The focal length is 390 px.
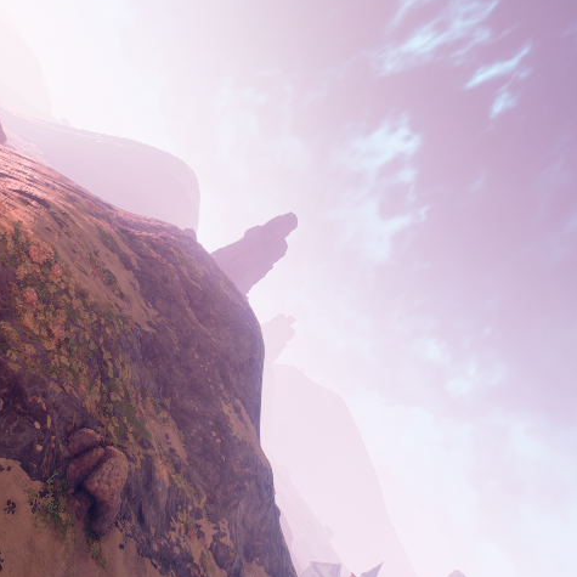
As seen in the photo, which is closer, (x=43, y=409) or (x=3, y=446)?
(x=3, y=446)

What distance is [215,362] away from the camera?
52.0 meters

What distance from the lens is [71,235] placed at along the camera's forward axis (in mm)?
34590

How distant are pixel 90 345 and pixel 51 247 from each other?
870 centimetres

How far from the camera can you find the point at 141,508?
2714cm

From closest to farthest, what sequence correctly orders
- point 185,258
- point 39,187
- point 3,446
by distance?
1. point 3,446
2. point 39,187
3. point 185,258

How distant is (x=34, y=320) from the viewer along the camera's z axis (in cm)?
2325

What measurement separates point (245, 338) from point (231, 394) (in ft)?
36.6

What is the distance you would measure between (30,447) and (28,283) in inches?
401

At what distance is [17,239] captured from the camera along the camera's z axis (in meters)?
24.8

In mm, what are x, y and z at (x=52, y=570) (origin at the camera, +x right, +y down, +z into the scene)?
(-10707, 12612, 17843)

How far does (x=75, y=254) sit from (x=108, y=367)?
444 inches

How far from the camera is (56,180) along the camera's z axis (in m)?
55.5

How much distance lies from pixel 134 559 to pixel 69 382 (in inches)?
456

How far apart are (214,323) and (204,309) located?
258 centimetres

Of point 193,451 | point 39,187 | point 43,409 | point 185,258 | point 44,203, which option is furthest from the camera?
point 185,258

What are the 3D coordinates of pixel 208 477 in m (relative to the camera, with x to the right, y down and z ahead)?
(-8.15, 18.52, 39.29)

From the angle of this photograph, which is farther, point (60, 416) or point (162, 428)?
point (162, 428)

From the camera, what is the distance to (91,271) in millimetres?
35065

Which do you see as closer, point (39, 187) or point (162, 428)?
point (162, 428)

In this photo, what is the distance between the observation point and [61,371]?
2333 cm

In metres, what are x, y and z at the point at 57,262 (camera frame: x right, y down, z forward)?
(-17.91, -1.99, 28.86)

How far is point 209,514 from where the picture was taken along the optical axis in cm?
3726
